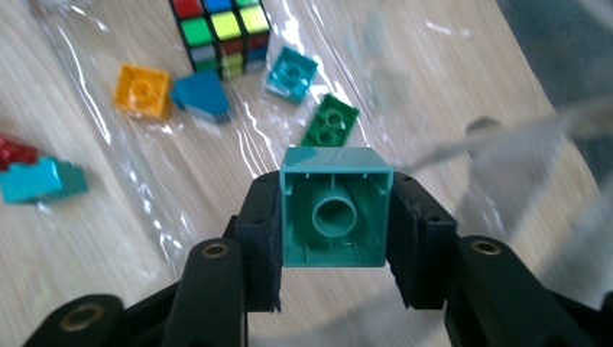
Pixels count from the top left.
<question>Determine the additional camera distance of the spot at [568, 259] over the spot at [41, 109]. Report lengths in cm.</question>
<answer>About 7.1 centimeters.</answer>
<question>Work out how far the spot at [146, 127] is from the camera's viewpoint. Report lengths in cm.</question>
<answer>About 23.4 centimeters.</answer>
<question>Does the spot at [96, 250] sit beyond the 10 centimeters mark from the camera? True or false?</question>
<answer>True.</answer>
<question>Estimate how far from the lens the spot at [211, 132] is. Report lengths in cm.</question>
<answer>About 24.3 centimeters.</answer>
<question>Would you say the spot at [428, 323] lies more than 10 centimeters from where the camera is? True or false?</question>
<answer>True.</answer>
<question>How far is the spot at [41, 109] located from the spot at [211, 132]? Report lengths in cm.</question>
<answer>About 11.8 centimeters.</answer>
<question>From the viewpoint of this shot, is the spot at [226, 177] under 12 centimeters away? True or false?</question>
<answer>False.</answer>
